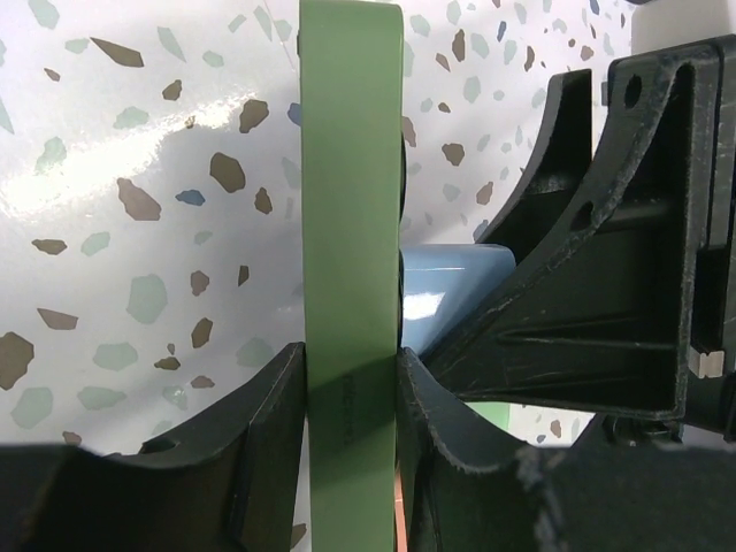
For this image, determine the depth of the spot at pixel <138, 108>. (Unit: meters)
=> 0.182
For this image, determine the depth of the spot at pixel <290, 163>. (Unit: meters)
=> 0.223
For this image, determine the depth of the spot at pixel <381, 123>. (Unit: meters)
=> 0.115
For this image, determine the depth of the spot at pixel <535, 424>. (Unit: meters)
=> 0.356
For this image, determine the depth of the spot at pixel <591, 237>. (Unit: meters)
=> 0.127
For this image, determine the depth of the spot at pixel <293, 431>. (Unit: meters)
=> 0.091
